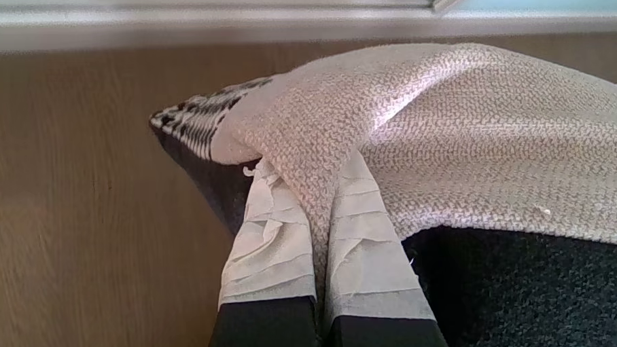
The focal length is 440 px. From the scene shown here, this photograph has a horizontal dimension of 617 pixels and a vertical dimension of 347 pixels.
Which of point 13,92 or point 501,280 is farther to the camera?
point 13,92

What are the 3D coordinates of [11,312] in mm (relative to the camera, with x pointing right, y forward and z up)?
(-413, 580, -194)

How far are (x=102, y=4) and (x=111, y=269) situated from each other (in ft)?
1.339

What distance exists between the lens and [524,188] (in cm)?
13.1

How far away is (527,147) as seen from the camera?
0.451 feet

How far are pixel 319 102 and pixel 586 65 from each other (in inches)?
51.32

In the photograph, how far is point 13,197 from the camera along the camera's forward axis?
0.610 metres

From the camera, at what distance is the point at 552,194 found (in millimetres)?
130

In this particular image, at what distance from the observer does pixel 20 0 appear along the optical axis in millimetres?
595

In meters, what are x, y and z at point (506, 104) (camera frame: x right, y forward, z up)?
(0.059, 0.141, 0.021)

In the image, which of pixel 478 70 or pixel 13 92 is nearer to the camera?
pixel 478 70

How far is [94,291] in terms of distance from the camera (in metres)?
0.633

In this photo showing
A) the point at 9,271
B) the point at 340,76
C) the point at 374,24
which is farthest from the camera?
the point at 374,24

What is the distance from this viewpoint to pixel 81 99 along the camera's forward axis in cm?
68.2

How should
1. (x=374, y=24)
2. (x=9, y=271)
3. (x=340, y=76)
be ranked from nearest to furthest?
1. (x=340, y=76)
2. (x=9, y=271)
3. (x=374, y=24)

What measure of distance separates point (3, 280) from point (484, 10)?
940 millimetres

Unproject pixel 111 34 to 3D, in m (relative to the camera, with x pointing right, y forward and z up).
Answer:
(-0.312, 0.675, 0.220)

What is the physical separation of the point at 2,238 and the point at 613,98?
0.703 metres

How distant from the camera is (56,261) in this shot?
619mm

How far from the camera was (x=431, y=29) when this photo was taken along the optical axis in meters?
0.915

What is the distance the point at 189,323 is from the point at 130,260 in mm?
136

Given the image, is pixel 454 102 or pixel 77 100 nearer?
pixel 454 102

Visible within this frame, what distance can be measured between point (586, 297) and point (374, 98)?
0.263ft
